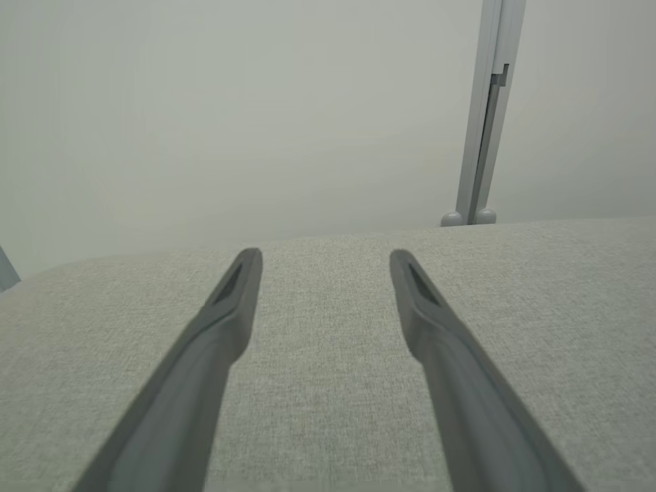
At what distance from the camera does the spot at pixel column 285, row 216 appear? Tell me briefly.
Answer:
67.5 centimetres or so.
How far back from the lens is the spot at pixel column 279, row 318? Tell me briefly.
Answer:
I'd estimate 24.7 centimetres.
Distance from camera: which is greater, the spot at pixel column 283, row 169 or the spot at pixel column 372, row 18? Tell me briefly.
Answer:
Probably the spot at pixel column 283, row 169.
